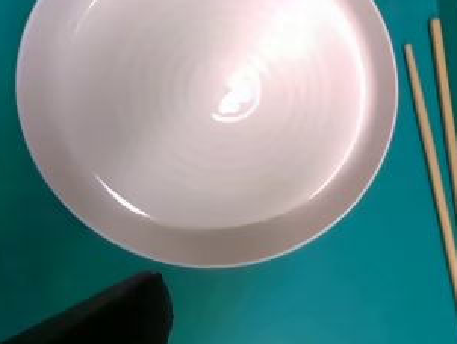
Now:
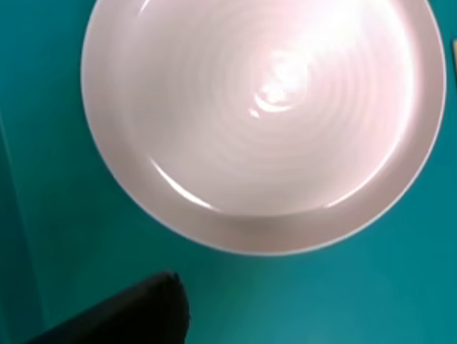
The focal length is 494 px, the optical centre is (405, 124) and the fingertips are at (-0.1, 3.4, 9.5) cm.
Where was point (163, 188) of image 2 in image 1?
[113, 207]
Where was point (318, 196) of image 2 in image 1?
[277, 204]
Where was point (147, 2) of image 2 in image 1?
[86, 14]
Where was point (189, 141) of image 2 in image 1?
[139, 157]
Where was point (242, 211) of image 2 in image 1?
[200, 224]
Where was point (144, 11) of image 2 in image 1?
[83, 24]
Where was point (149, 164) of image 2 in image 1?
[96, 183]
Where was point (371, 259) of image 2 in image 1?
[333, 265]
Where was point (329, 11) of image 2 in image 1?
[278, 19]
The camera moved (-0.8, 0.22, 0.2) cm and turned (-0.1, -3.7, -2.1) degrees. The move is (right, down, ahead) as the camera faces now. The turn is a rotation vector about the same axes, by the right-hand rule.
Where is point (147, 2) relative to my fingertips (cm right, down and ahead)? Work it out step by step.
Match in image 1: (86, 14)
Lens distortion: small, but the shift is too small to rely on once the turn is undone
Depth ≈ 24.2 cm
Right of the camera ≈ -12.8 cm
Down from the camera ≈ -6.0 cm
From the fingertips = (right, down, depth) - fingertips = (-12.8, -6.0, 24.2) - (-0.1, 3.4, 9.5) = (-12.7, -9.4, 14.7) cm
Between the fingers? no
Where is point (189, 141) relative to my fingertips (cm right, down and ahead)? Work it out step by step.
Match in image 1: (139, 157)
Lens distortion: small, but the shift is too small to rely on once the turn is undone
Depth ≈ 25.8 cm
Right of the camera = (x - centre x) · depth / focal length = (189 - 405) · 25.8 / 494 = -11.3 cm
Down from the camera = (y - centre y) · depth / focal length = (141 - 124) · 25.8 / 494 = 0.9 cm
From the fingertips = (right, down, depth) - fingertips = (-11.3, 0.9, 25.8) - (-0.1, 3.4, 9.5) = (-11.2, -2.5, 16.3) cm
Between the fingers? no
